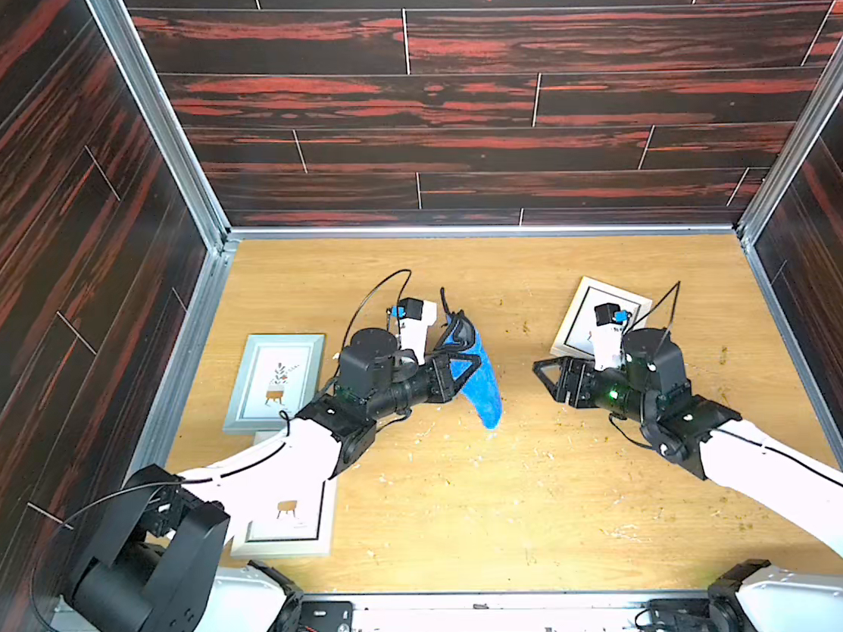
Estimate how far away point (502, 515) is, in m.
0.852
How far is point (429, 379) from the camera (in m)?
0.738
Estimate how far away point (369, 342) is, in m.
0.672
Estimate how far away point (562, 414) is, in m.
0.961
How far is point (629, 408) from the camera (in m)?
0.705
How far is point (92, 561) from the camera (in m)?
0.439
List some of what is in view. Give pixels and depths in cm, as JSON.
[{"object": "white picture frame", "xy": [302, 520], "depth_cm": 83.9}]
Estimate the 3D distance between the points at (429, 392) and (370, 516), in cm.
25.5
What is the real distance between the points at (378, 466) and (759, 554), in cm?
59.1
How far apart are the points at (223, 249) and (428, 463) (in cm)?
68.3
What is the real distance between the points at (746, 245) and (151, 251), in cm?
123.9
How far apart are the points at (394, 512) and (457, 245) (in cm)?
57.1
